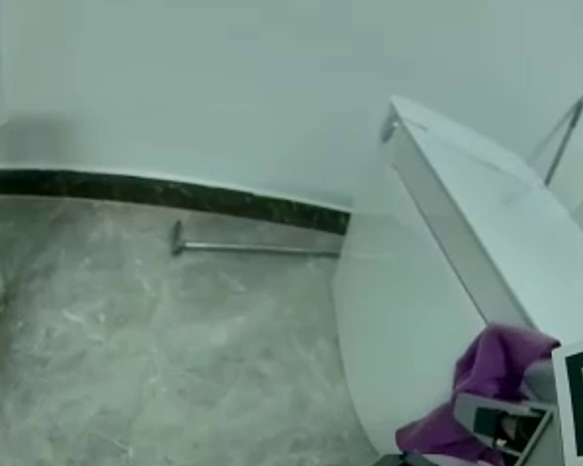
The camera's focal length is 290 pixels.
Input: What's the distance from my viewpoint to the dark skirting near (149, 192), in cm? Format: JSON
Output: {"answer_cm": 97.9}
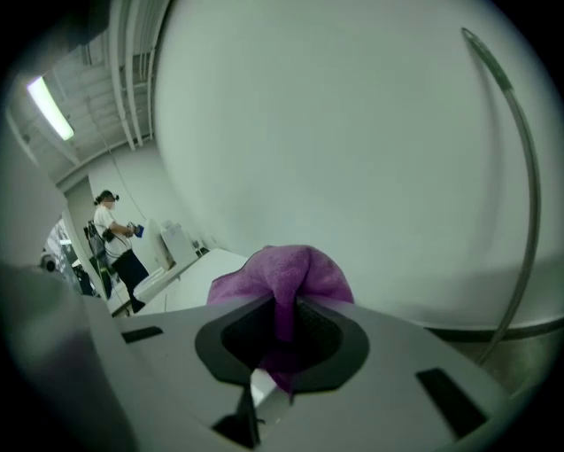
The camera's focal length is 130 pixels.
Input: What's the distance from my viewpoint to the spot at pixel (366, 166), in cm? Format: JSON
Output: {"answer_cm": 23.3}
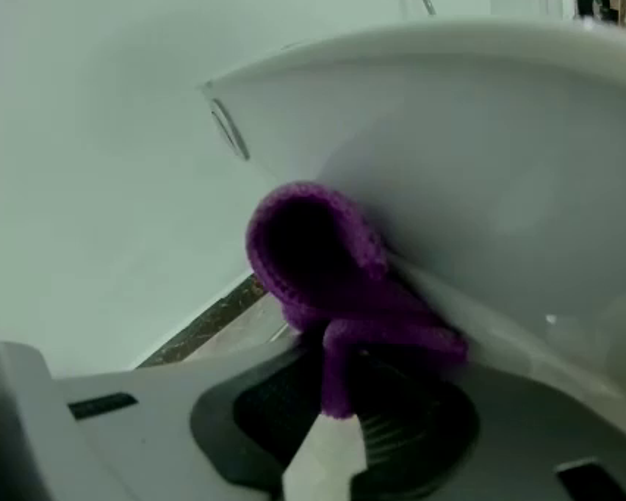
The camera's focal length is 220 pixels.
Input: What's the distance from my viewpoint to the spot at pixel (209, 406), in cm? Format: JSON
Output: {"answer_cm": 5.1}
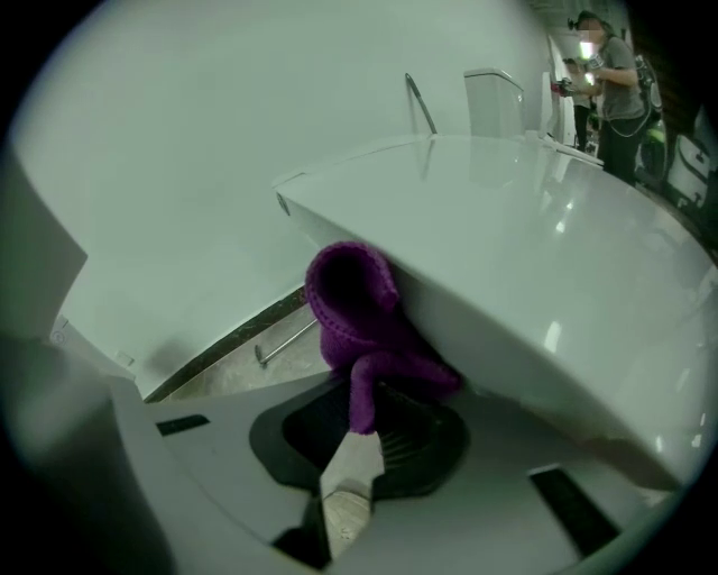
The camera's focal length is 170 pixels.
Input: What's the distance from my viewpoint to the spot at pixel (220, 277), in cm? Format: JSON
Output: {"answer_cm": 54.8}
